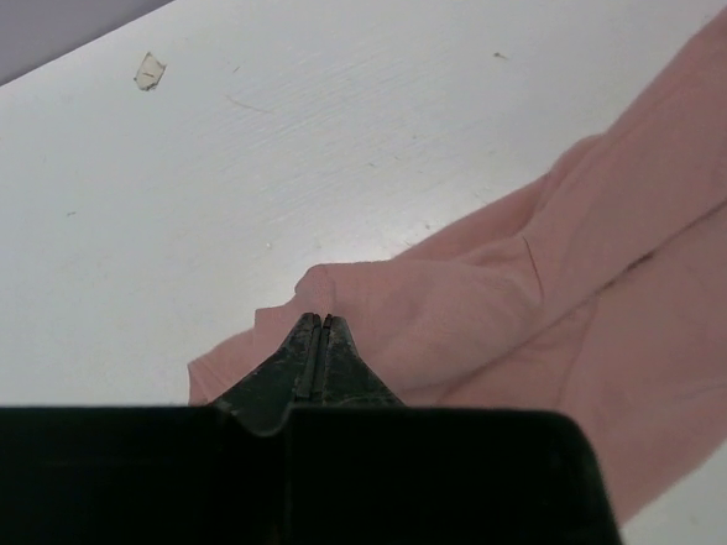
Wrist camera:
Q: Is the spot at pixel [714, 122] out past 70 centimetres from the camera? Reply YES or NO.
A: NO
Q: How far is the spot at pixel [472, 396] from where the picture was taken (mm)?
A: 299 millimetres
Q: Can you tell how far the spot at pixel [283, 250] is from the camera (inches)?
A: 13.2 inches
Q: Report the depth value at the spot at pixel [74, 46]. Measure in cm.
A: 37.7 centimetres
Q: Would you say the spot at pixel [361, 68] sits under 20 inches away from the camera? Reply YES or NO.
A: YES
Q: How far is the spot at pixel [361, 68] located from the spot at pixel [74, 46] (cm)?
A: 23.3 centimetres
